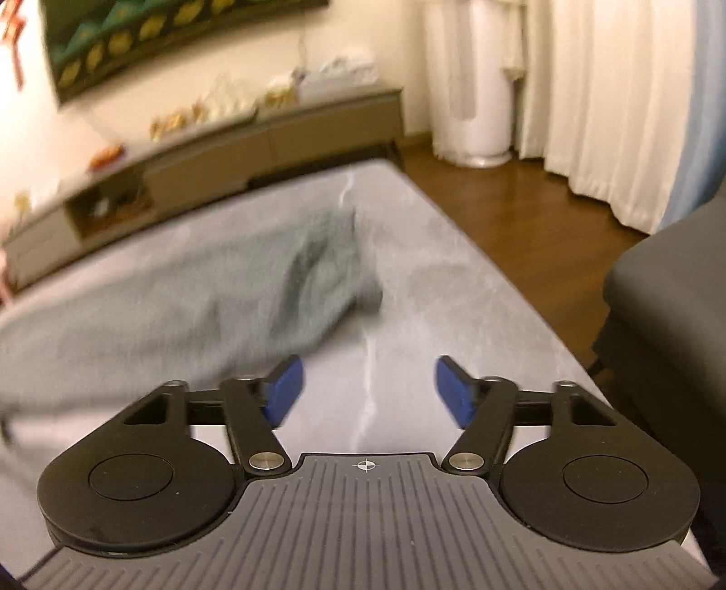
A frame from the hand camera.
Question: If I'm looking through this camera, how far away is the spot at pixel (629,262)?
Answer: About 44.0 centimetres

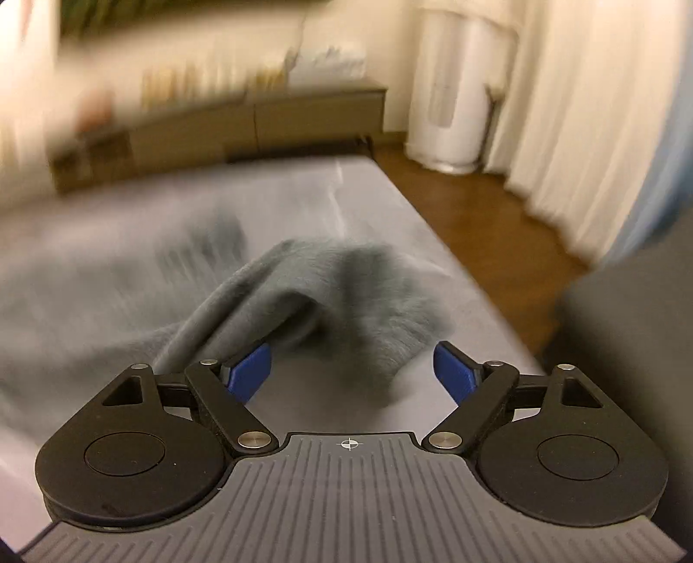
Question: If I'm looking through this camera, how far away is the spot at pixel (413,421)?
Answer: About 22.6 centimetres

